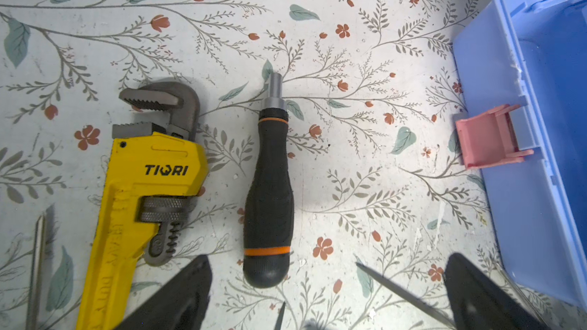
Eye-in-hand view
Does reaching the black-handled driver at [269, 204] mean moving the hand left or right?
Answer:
left
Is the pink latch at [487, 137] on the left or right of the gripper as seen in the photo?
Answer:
right
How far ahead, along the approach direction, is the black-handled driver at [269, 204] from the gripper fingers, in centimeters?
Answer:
6.7cm
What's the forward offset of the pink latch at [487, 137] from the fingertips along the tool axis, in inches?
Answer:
5.4in
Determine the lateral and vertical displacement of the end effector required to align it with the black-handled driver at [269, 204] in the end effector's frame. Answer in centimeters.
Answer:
left 3.9cm, down 2.9cm
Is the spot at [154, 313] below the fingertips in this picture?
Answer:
yes
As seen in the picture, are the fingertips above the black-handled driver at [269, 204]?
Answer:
no
